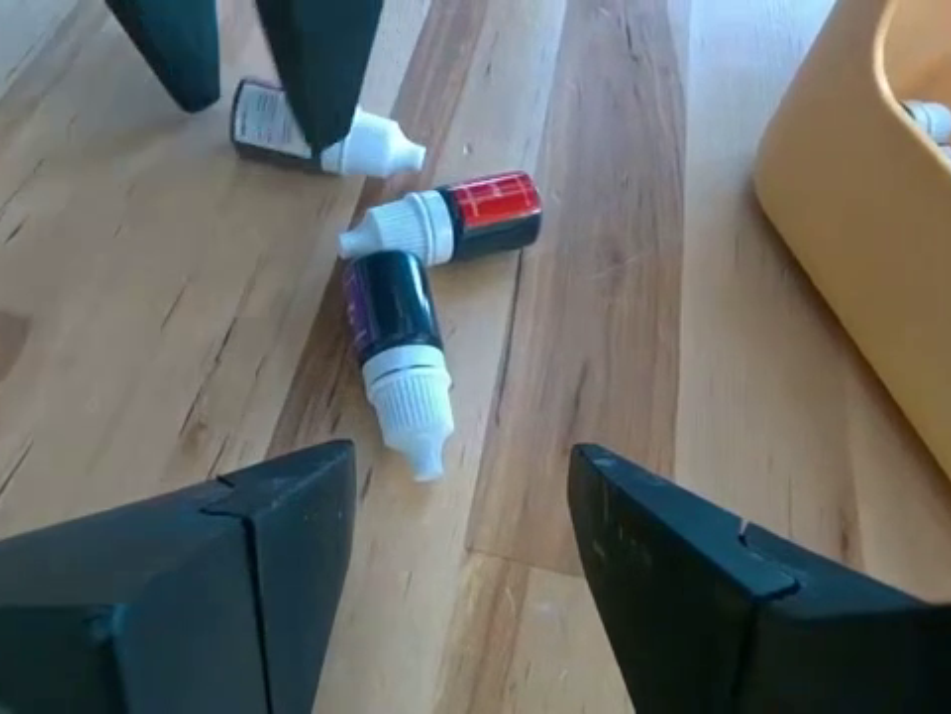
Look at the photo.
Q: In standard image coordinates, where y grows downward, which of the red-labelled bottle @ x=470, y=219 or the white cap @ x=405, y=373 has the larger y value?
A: The white cap
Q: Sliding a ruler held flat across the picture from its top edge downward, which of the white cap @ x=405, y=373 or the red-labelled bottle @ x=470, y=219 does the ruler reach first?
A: The red-labelled bottle
